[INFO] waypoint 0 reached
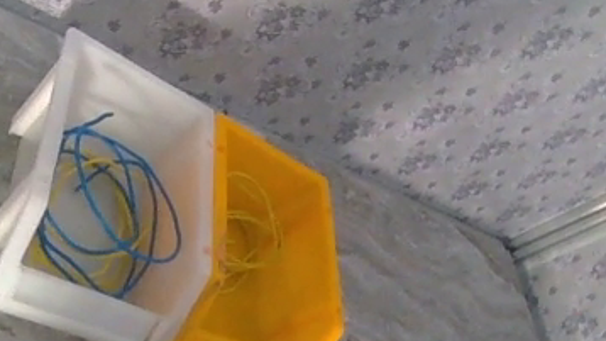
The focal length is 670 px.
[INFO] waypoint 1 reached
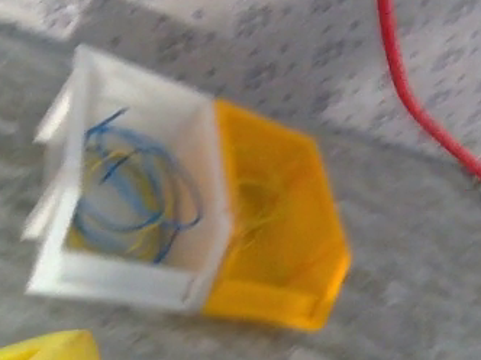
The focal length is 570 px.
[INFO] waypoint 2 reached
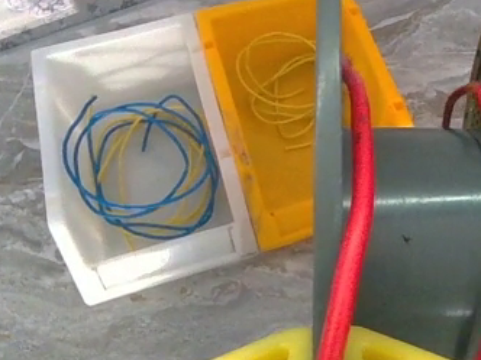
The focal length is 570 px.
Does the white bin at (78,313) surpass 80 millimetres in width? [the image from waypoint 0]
Yes
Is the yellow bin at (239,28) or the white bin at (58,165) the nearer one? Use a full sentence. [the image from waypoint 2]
From the camera's viewpoint, the closer of the yellow bin at (239,28) and the white bin at (58,165) is the white bin.
